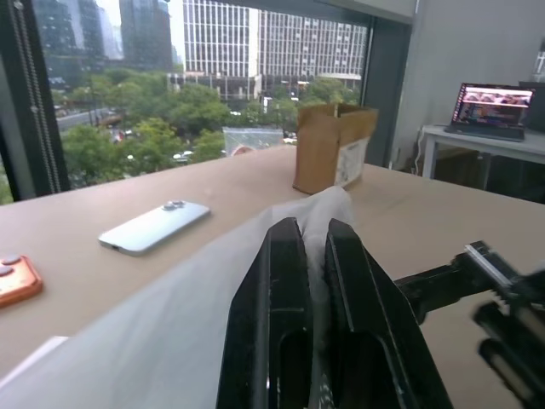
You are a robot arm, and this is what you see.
Question: If I'm looking through this camera, how far away is the surface at (490,284)? A rough figure will do.
Answer: approximately 16cm

Question: From the camera's point of view, which is nearer: the surface at (309,177) or the surface at (306,217)?
Answer: the surface at (306,217)

Question: Depth of the surface at (504,273) from the viewer? A rough figure will do.
Answer: approximately 15cm

Question: Distance of the surface at (54,294) from the lens? A rough figure will do.
Answer: approximately 30cm

Question: Camera distance of the surface at (259,269)? A rough figure will do.
Answer: approximately 7cm

Question: What distance is the surface at (183,210) from the camera at? A rough figure will do.
Answer: approximately 47cm

